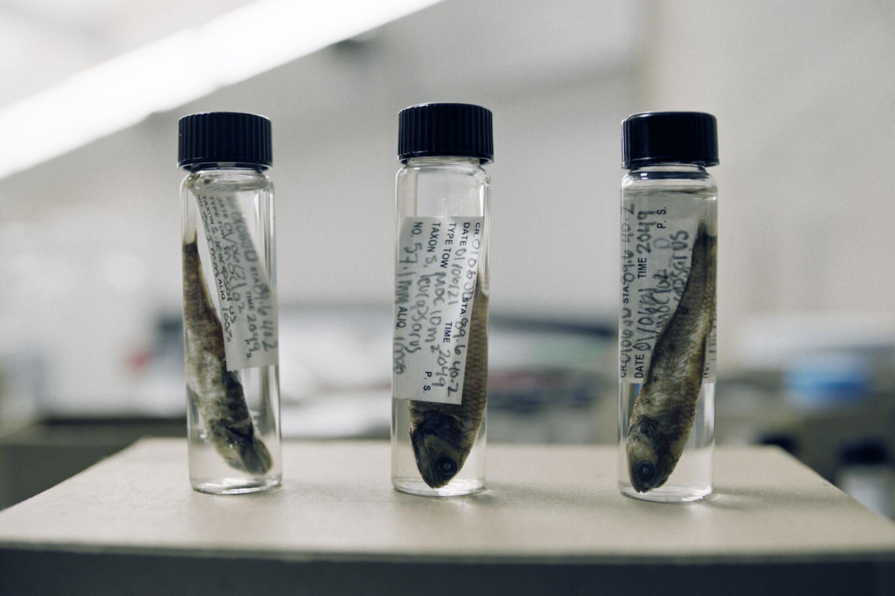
The real-world width of the glass vial at (442, 300) is close to 2 cm.
The real-world length of the handwritten label at (433, 306) comes to approximately 4 cm.
The true width of the silver fish body at (674, 375) is 1 cm.
Measured along its longest side, the white paper label at (654, 276) is about 4 cm.
